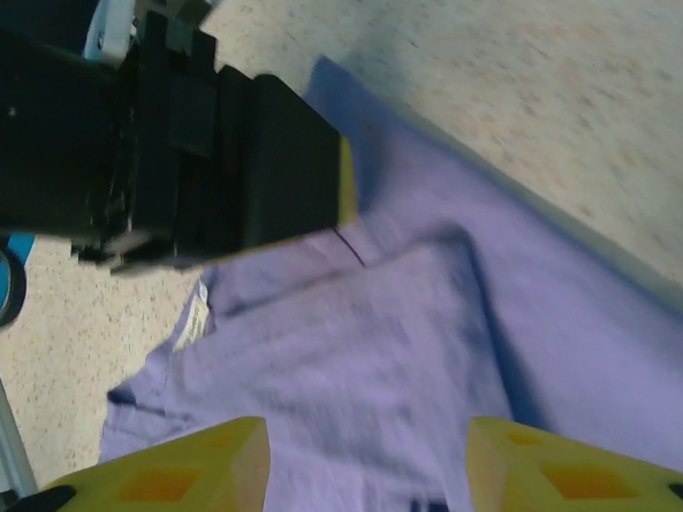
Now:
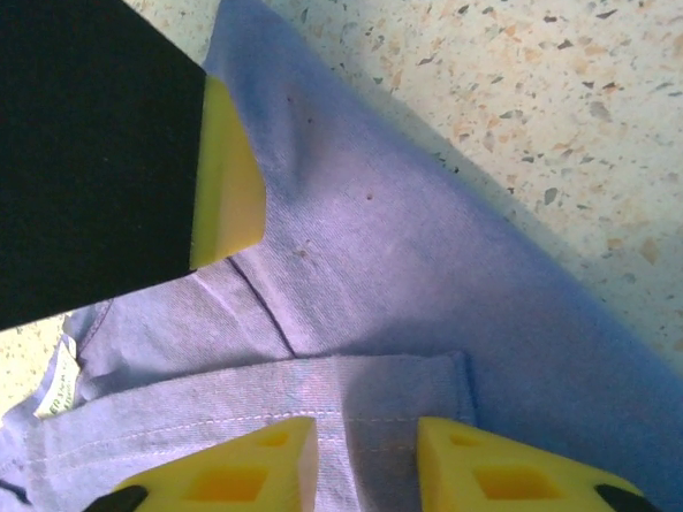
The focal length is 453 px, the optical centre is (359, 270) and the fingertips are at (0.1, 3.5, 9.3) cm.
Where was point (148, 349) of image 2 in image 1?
[262, 284]
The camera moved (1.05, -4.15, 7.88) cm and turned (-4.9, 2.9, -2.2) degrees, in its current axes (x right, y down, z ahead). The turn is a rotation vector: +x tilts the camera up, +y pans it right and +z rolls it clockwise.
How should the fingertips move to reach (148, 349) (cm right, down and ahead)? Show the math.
Match in image 1: (262, 284)
Lens distortion: small
Without the rotation = (262, 284) rotated by (4.9, -2.9, 2.2) degrees = (238, 241)
Shift in y = 241 − 349 = -108 px
Pixels from centre = 241 − 270 = -29 px
Depth = (focal length × move down − pixels from centre × move ahead) ÷ shift = (453 × (-4.15) − (-29) × 7.88) ÷ (-108) = (-1879.95 − (-228.52)) ÷ (-108) = -1651.43 ÷ (-108) = 15.3 cm
Right of the camera = (x − centre x) × depth ÷ focal length = (148 − 359) × 15.3 ÷ 453 = -7.1 cm
Down from the camera = (y − centre y) × depth ÷ focal length = (349 − 270) × 15.3 ÷ 453 = 2.7 cm
From the fingertips = (right, down, depth) − fingertips = (-7.1, 2.7, 15.3) − (0.1, 3.5, 9.3) = (-7.2, -0.8, 6.0) cm
Between the fingers? no
